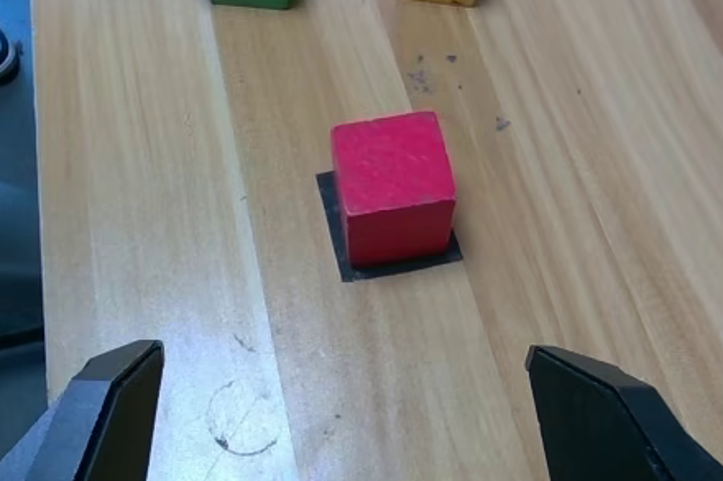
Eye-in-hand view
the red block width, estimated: 0.040 m
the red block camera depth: 0.226 m
